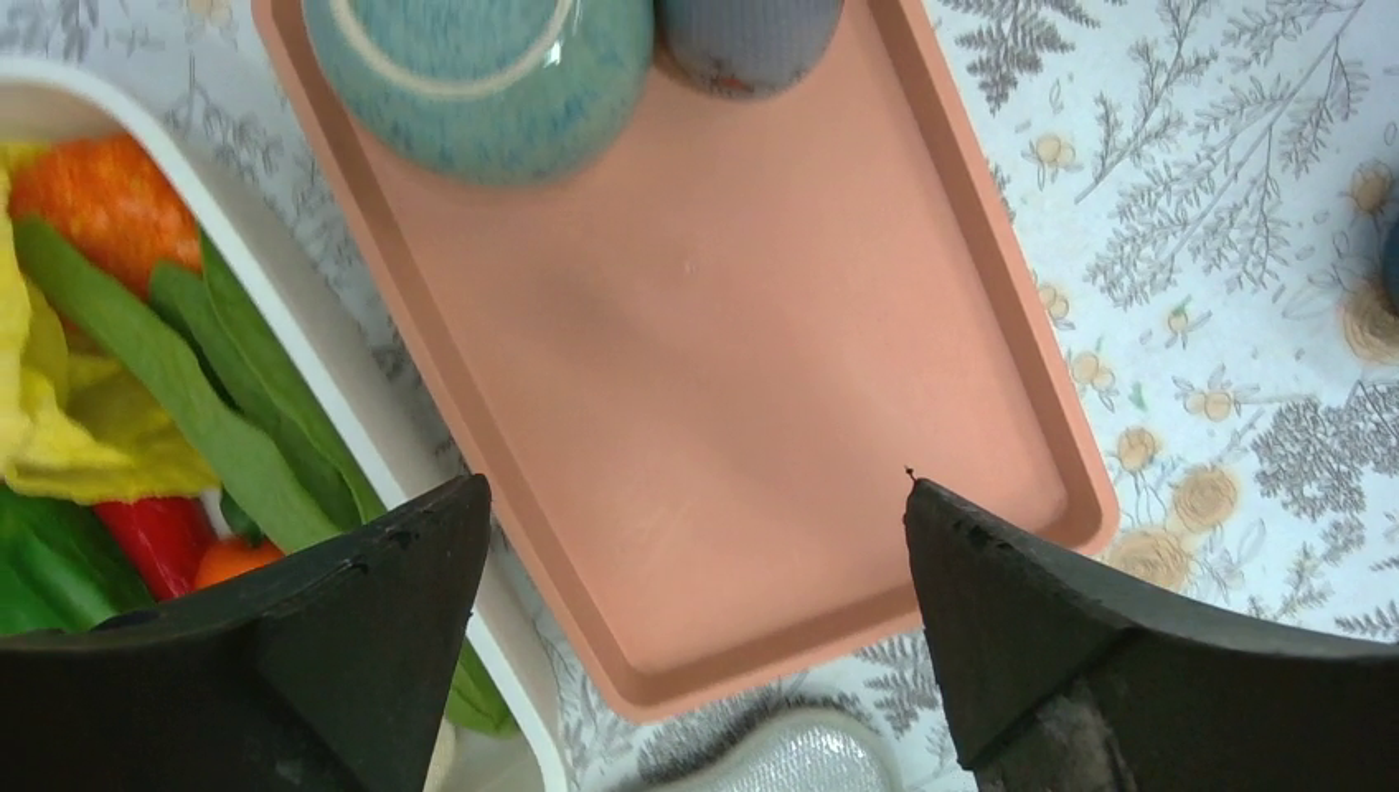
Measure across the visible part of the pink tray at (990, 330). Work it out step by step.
Actual size ~ 22.9 cm
Opposite edges: (424, 378), (982, 155)
Apparent size = sqrt((982 - 424)**2 + (378 - 155)**2) = 601 px
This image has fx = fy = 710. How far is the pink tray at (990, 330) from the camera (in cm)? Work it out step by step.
Depth = focal length * actual size / apparent size = 710 * 22.9 / 601 = 27.1 cm
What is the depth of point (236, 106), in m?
0.30
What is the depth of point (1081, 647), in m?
0.08
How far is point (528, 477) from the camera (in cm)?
30.7
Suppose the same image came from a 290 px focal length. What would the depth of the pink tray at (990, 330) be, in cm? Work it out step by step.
Depth = focal length * actual size / apparent size = 290 * 22.9 / 601 = 11.0 cm
